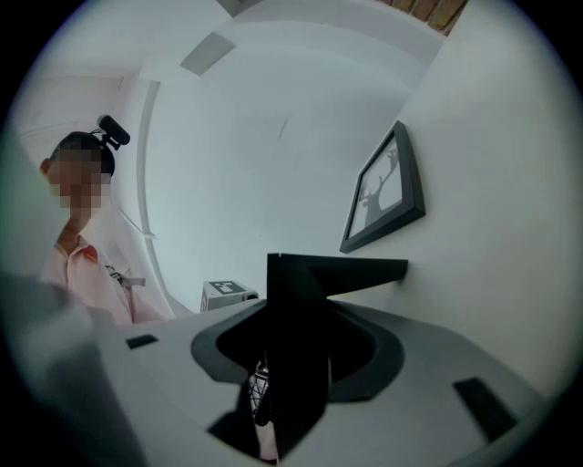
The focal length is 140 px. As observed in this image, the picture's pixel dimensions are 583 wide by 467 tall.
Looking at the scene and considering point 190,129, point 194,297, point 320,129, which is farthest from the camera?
point 194,297

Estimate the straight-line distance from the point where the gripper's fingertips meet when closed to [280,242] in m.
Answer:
0.544

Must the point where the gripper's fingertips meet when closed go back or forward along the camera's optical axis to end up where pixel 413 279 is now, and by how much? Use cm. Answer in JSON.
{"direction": "back", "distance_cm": 2.3}

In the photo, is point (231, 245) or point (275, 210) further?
point (231, 245)

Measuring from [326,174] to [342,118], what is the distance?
0.219 metres

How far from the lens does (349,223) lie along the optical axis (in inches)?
9.44

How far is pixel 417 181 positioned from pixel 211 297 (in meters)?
0.294

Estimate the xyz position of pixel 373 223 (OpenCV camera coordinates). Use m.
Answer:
(0.091, -0.009, 0.148)

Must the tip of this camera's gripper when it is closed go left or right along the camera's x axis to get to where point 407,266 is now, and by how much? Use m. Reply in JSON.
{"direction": "right", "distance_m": 0.109}

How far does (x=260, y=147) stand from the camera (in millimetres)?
498

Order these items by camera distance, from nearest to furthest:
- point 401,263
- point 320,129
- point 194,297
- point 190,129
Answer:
point 401,263 → point 320,129 → point 190,129 → point 194,297

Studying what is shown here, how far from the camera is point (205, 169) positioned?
58.4 cm

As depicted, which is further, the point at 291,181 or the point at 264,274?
the point at 264,274

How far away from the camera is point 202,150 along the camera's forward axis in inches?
21.56

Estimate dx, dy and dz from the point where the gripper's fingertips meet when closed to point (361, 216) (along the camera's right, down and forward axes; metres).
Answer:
(0.114, -0.077, 0.103)

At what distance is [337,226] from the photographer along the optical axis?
0.555m

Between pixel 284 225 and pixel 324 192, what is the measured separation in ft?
0.733

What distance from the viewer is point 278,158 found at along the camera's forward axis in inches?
19.79

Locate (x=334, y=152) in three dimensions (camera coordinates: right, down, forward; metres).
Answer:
(0.144, -0.285, 0.451)

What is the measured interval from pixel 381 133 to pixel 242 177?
0.577m

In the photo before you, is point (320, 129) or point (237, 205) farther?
point (237, 205)

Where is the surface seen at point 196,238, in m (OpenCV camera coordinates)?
(-0.643, 0.048, 0.782)

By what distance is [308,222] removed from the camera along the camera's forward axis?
578mm

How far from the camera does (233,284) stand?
0.831 ft

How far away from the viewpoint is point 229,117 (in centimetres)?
46.6

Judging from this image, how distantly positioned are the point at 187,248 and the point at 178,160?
0.605 metres

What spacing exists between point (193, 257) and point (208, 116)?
0.906 meters
